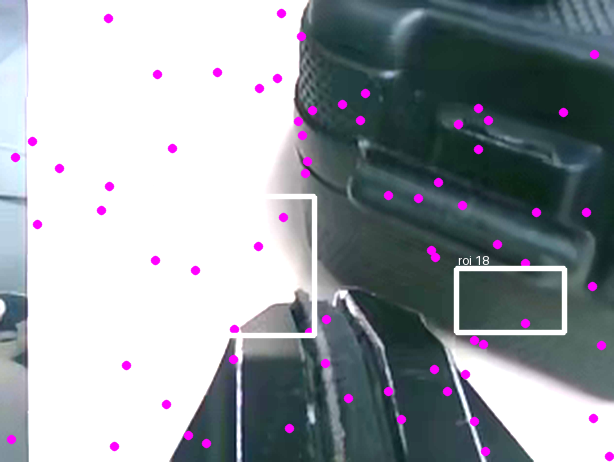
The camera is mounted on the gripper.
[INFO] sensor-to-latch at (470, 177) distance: 102 millimeters
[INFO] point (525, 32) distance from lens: 92 millimeters
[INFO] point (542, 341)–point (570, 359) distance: 4 millimeters
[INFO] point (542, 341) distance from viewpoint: 109 millimeters
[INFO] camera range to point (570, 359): 109 millimeters
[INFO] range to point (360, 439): 62 millimeters
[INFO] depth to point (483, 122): 98 millimeters
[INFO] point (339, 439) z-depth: 62 millimeters
